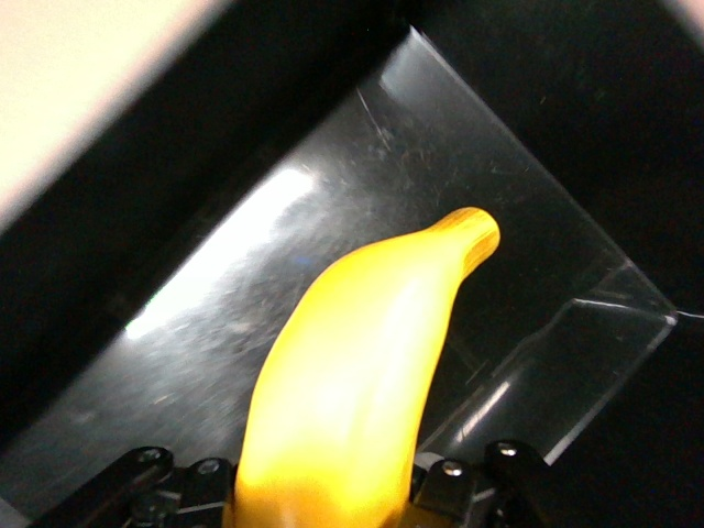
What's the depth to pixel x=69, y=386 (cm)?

It's about 19.8 cm away.

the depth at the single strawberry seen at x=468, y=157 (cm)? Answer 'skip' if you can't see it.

skip

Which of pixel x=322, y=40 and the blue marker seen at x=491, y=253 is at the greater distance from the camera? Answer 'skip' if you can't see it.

skip

